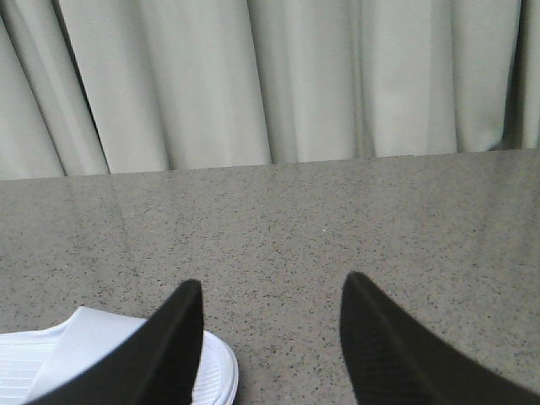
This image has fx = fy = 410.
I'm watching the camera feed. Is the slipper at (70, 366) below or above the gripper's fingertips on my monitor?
below

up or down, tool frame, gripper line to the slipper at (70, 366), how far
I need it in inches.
down by 5.1

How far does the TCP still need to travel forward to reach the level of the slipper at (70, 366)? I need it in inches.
4.6

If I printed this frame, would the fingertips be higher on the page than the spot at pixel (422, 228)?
no

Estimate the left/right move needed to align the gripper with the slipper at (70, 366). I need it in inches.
left by 5.1

